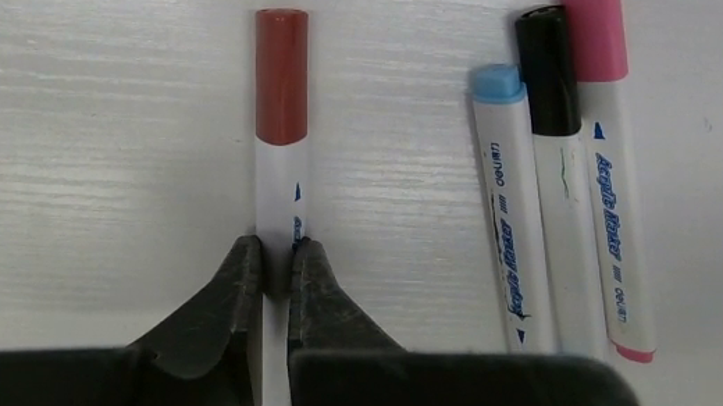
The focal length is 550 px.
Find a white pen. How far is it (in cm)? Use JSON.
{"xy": [498, 88], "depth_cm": 13.1}
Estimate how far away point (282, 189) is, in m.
0.137
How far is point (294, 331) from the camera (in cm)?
8.5
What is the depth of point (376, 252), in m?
0.153
